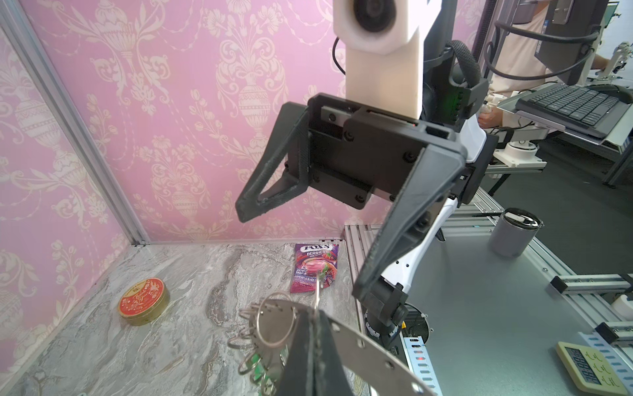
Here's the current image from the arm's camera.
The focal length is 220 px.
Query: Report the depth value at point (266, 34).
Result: 493mm.
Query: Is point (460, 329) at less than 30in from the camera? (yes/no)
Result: Yes.
